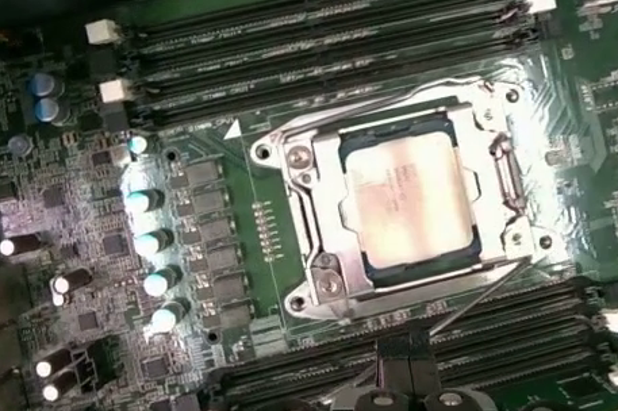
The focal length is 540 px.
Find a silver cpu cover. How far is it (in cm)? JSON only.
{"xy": [422, 194], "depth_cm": 19.0}
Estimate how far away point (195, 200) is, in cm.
18.5
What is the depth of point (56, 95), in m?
0.185
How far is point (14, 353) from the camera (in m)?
0.181
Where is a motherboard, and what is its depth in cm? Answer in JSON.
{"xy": [211, 189], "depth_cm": 18.7}
